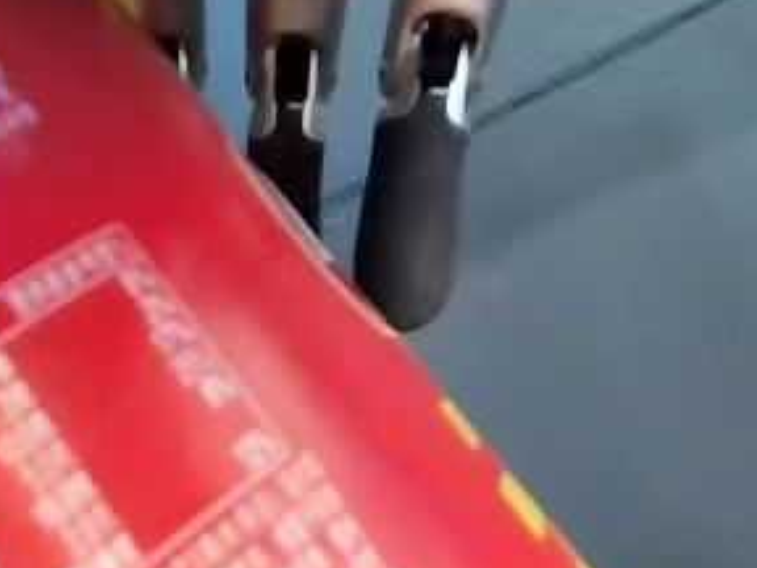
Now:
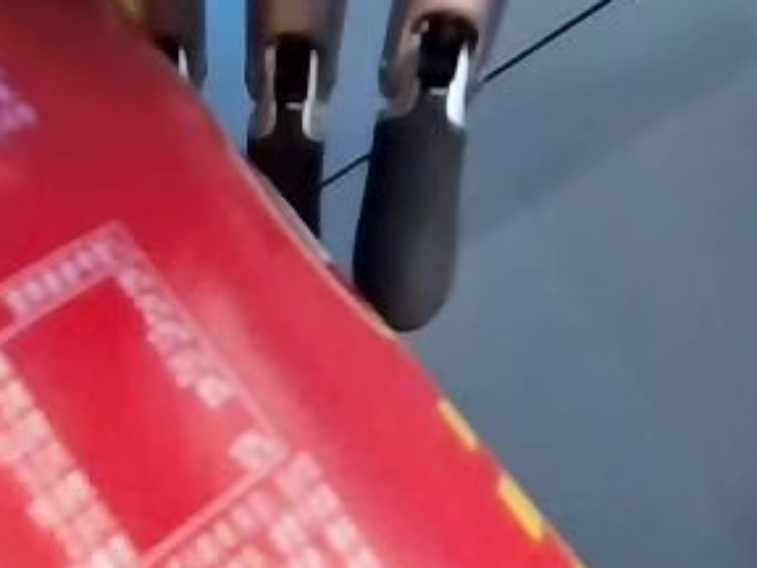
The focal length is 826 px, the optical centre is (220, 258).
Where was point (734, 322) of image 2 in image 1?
[636, 402]
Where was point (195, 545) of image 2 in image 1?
moved
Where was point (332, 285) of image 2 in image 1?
on the gripper
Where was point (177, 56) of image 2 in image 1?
on the gripper
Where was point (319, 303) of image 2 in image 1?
on the gripper
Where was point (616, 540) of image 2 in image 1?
out of view
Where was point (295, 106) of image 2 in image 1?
on the gripper
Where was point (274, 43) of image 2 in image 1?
on the gripper
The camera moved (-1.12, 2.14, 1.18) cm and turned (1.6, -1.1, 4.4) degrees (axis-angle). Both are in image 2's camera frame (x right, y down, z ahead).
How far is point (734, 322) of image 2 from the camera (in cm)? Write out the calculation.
In image 1: (636, 402)
Lens distortion: small
Corrected for the turn = (636, 402) rotated by (-1.6, 1.1, -4.4) degrees = (669, 394)
Disparity in y = 394 - 322 = 72 px
Pixels from centre = 394 - 258 = 136 px
Depth = (focal length * move down - pixels from centre * move ahead) / disparity = (826 * 2.14 - 136 * 1.18) / 72 = (1767.64 - 160.48) / 72 = 1607.16 / 72 = 22.3 cm
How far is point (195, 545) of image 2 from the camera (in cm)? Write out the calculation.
In image 1: it moved, so can't triangulate
Depth ≈ 6.8 cm
